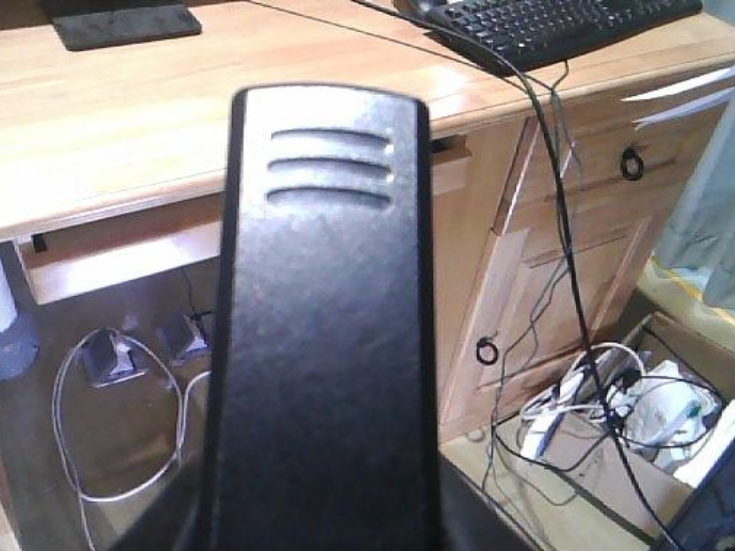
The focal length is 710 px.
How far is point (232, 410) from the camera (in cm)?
9.6
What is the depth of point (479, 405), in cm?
135.5
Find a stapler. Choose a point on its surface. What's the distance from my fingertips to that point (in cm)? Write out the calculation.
Where the fingertips would meet: pixel (315, 498), depth ~ 12.0 cm
Stapler: pixel (323, 335), depth ~ 10.0 cm
Ahead = object depth - fingertip depth = 10.0 - 12.0 = -2.0 cm
Right of the fingertips ~ 0.1 cm
Down from the fingertips ~ -2.8 cm
Total distance = sqrt(ahead**2 + right**2 + down**2) = sqrt((-2.0)**2 + 0.1**2 + (-2.8)**2) = 3.4 cm
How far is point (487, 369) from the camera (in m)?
1.278
